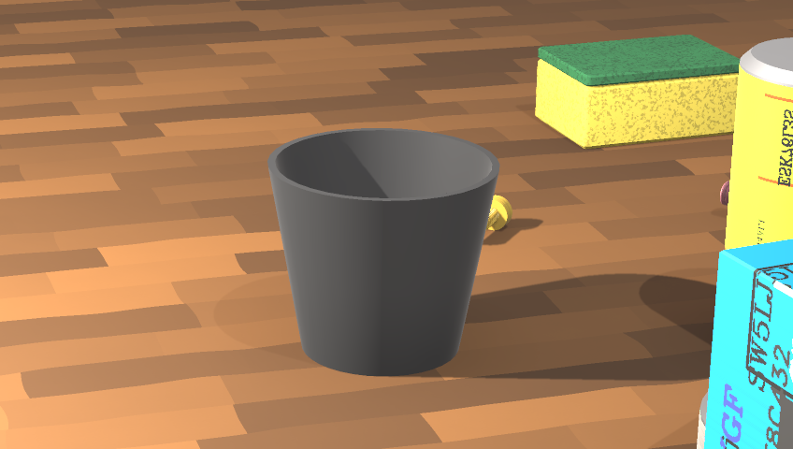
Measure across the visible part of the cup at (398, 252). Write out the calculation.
Actual span: about 7.6 cm
Edges: (284, 252), (480, 252)
Span in pixels = 480 - 284 = 196 px
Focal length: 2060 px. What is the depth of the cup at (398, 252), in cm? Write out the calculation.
Distance = focal length * actual span / span in pixels = 2060 * 7.6 / 196 = 79.9 cm
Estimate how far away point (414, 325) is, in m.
0.794
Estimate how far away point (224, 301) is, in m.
0.873
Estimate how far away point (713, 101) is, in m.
1.099
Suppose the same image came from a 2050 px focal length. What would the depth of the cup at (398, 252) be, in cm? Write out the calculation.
Distance = focal length * actual span / span in pixels = 2050 * 7.6 / 196 = 79.5 cm
